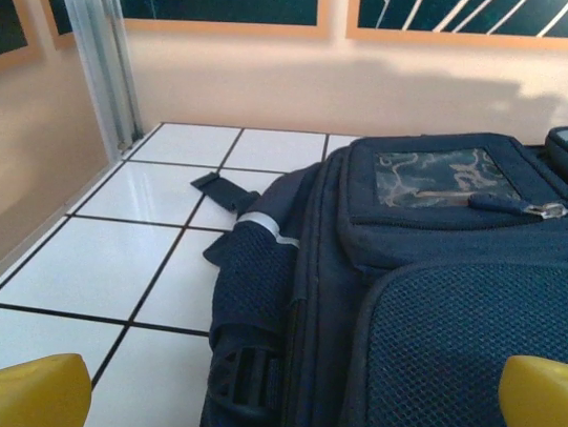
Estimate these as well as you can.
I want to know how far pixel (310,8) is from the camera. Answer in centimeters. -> 43
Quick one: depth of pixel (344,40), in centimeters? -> 43
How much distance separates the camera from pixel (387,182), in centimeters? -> 26
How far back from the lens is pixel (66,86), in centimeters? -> 43
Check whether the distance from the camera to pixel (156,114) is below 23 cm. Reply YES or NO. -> NO.
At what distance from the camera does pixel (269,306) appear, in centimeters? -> 20
